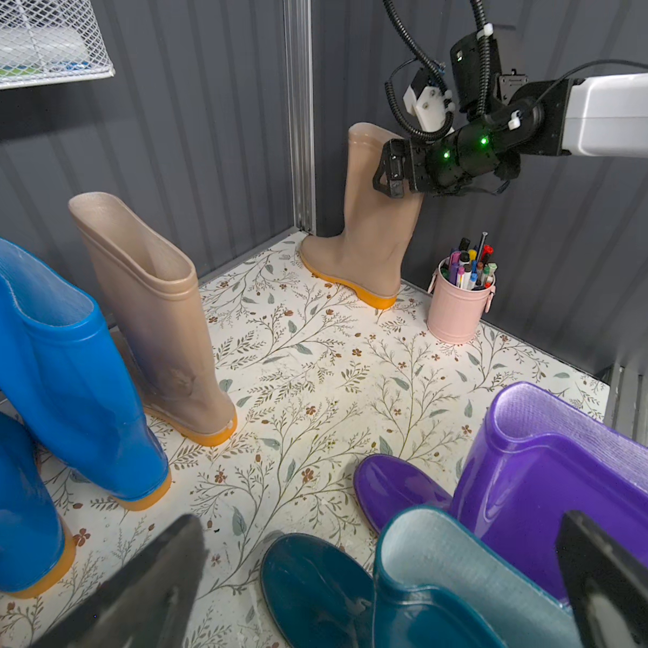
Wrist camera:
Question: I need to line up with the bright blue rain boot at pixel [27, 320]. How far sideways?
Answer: Left by 9.0 in.

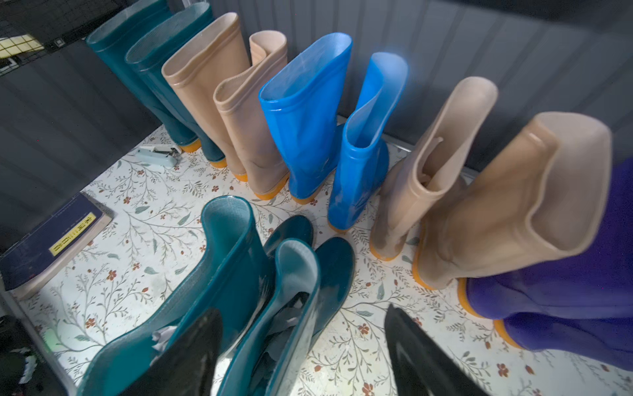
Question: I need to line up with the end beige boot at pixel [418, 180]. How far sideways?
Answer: Right by 4.3 in.

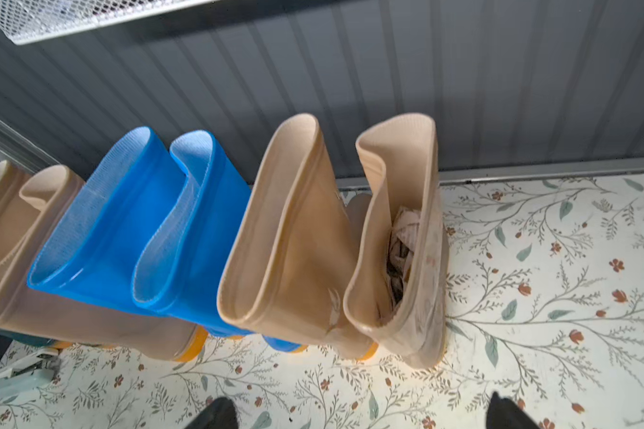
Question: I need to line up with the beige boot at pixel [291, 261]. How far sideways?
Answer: Left by 2.2 in.

